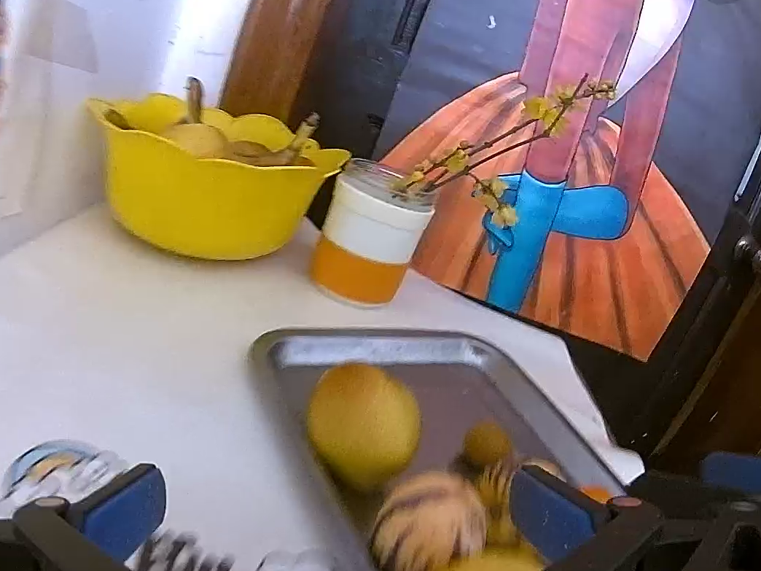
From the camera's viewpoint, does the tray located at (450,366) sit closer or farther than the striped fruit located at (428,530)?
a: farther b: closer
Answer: a
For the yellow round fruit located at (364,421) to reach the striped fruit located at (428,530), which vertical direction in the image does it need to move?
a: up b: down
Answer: b
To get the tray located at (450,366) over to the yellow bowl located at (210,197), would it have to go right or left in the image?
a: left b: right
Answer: a
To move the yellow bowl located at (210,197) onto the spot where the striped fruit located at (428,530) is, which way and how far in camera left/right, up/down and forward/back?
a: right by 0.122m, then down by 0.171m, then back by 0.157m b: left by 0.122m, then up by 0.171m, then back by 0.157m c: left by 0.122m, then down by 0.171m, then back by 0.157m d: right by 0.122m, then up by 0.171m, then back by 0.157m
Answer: a
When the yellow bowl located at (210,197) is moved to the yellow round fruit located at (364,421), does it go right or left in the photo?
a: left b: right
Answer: b
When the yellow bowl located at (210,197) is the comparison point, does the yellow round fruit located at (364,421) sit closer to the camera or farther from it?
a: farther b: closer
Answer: b
